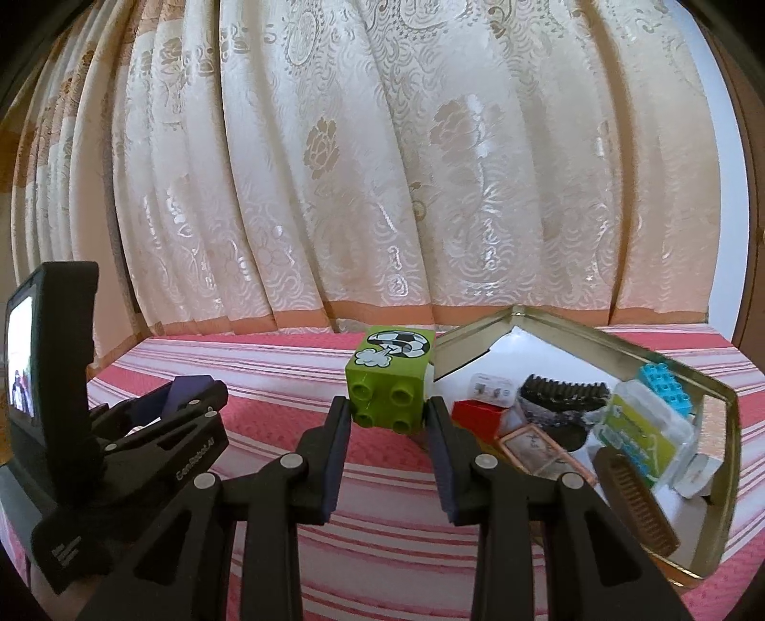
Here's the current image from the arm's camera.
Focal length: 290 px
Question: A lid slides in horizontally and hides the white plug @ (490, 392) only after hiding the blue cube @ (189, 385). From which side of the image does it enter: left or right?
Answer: Left

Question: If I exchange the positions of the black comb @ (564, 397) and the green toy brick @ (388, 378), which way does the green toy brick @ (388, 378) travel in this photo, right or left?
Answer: Right

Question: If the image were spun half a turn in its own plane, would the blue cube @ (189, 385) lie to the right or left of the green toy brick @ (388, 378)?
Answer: Right

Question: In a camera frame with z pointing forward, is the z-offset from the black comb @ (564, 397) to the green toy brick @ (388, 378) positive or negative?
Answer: Negative

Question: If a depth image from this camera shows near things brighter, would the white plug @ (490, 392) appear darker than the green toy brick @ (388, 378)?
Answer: Yes

